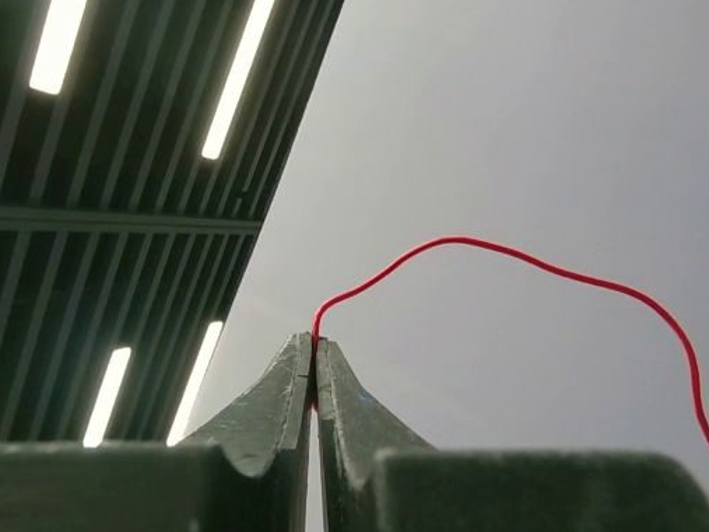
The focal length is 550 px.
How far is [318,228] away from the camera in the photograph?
0.739 metres

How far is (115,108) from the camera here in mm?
1841

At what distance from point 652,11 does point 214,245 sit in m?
2.345

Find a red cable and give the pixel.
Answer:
[557,272]

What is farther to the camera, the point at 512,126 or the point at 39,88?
the point at 39,88

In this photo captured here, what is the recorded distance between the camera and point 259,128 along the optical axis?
2630 millimetres

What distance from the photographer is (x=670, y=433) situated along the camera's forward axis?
60.9 cm

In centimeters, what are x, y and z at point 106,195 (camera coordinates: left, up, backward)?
(87.9, 25.1, -189.8)

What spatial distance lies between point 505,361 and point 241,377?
14.52 inches

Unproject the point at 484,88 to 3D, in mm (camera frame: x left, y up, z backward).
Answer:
(-152, 208, -660)

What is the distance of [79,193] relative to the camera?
1785mm

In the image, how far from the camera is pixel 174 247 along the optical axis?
243.1cm

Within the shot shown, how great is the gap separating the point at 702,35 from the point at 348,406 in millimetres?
665

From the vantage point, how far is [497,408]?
2.204 feet

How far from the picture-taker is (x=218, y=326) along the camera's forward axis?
2.985 meters

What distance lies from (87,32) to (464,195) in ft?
4.898

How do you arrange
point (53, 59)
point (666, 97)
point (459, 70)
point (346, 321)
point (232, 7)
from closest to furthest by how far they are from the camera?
point (666, 97) < point (459, 70) < point (346, 321) < point (53, 59) < point (232, 7)

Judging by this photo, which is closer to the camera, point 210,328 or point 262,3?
point 262,3
